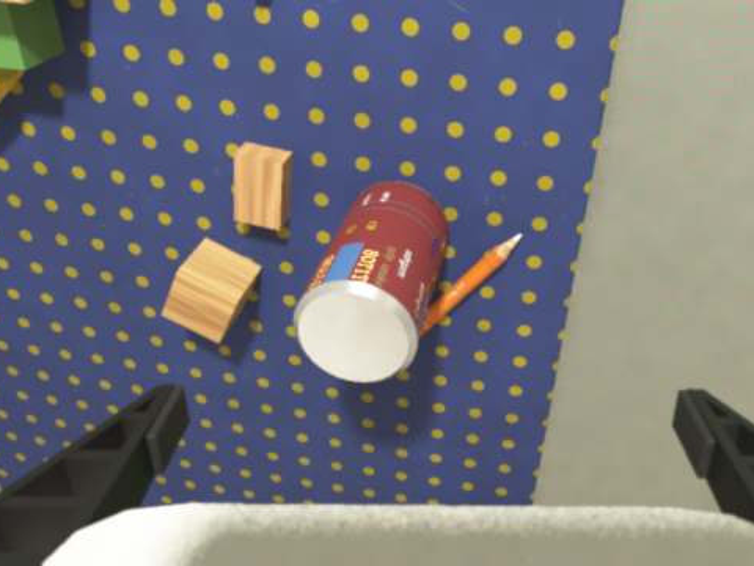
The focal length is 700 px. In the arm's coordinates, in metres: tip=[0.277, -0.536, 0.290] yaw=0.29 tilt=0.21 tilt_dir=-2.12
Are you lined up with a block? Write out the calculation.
Block: at (263, 186)
Spot straight below the gripper: (520, 21)
Error right in the picture: about -0.152 m
Error up in the picture: about -0.101 m
Picture right, in the arm's axes = (cos(yaw), sin(yaw)) = (cos(0.29), sin(0.29)) = (0.958, 0.286)
Picture up, in the arm's axes = (-sin(yaw), cos(yaw)) = (-0.286, 0.958)
Move = error right * picture right + error up * picture up = -0.152 * (0.958, 0.286) + (-0.101) * (-0.286, 0.958) = (-0.117, -0.140) m
New position = tip + move = (0.277, -0.536) + (-0.117, -0.140) = (0.160, -0.676) m
Length of the move = sqrt((-0.117)^2 + (-0.140)^2) = 0.182 m
Lined up (within 0.02 m)? 0.182 >= 0.02, so no
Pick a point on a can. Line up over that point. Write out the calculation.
Can: at (374, 285)
Spot straight below the gripper: (520, 21)
Error right in the picture: about -0.058 m
Error up in the picture: about -0.100 m
Picture right, in the arm's axes = (cos(yaw), sin(yaw)) = (cos(0.29), sin(0.29)) = (0.958, 0.286)
Picture up, in the arm's axes = (-sin(yaw), cos(yaw)) = (-0.286, 0.958)
Move = error right * picture right + error up * picture up = -0.058 * (0.958, 0.286) + (-0.100) * (-0.286, 0.958) = (-0.027, -0.112) m
New position = tip + move = (0.277, -0.536) + (-0.027, -0.112) = (0.250, -0.648) m
Length of the move = sqrt((-0.027)^2 + (-0.112)^2) = 0.115 m
Lined up to begin with (within 0.02 m)? 0.115 >= 0.02, so no
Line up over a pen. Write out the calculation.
Pen: at (468, 282)
Spot straight below the gripper: (520, 21)
Error right in the picture: about -0.022 m
Error up in the picture: about -0.165 m
Picture right, in the arm's axes = (cos(yaw), sin(yaw)) = (cos(0.29), sin(0.29)) = (0.958, 0.286)
Picture up, in the arm's axes = (-sin(yaw), cos(yaw)) = (-0.286, 0.958)
Move = error right * picture right + error up * picture up = -0.022 * (0.958, 0.286) + (-0.165) * (-0.286, 0.958) = (0.026, -0.164) m
New position = tip + move = (0.277, -0.536) + (0.026, -0.164) = (0.303, -0.700) m
Length of the move = sqrt(0.026^2 + (-0.164)^2) = 0.166 m
Lined up to begin with (within 0.02 m)? 0.166 >= 0.02, so no
